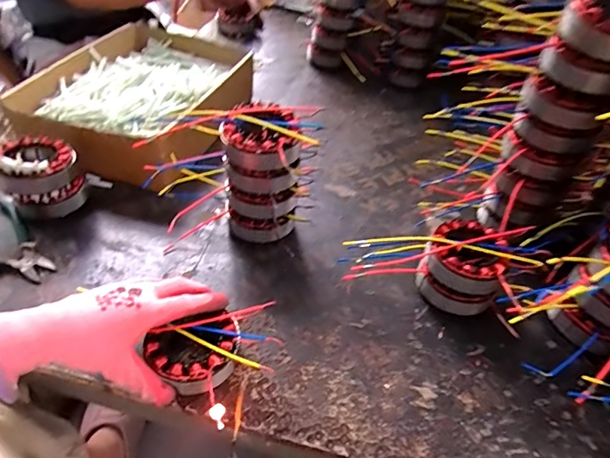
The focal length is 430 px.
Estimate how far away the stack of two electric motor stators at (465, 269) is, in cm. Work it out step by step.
Edge pixels: (459, 218), (459, 315)
Real size ≈ 11.0 cm
Size in pixels = 315 − 218 = 97 px
Distance = focal length × real size ÷ size in pixels = 430 × 11.0 ÷ 97 = 48.8 cm
